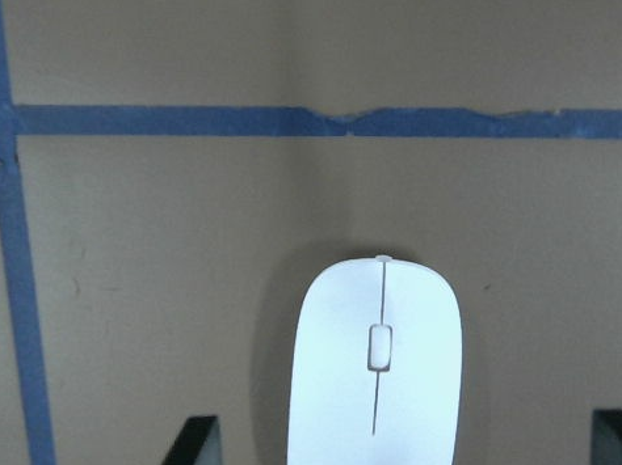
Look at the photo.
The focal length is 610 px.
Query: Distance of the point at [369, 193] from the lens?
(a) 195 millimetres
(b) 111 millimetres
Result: a
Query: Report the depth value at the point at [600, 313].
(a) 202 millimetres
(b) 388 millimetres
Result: a
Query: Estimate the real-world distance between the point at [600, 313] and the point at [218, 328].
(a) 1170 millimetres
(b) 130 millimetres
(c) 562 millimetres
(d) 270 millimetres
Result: b
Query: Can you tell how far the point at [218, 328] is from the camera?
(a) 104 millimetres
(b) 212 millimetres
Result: b
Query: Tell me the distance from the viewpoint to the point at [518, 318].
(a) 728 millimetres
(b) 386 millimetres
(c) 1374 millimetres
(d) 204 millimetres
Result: d
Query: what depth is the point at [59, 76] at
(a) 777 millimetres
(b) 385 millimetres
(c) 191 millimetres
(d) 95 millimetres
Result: c
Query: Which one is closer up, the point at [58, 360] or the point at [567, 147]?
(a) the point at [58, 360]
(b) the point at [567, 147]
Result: b
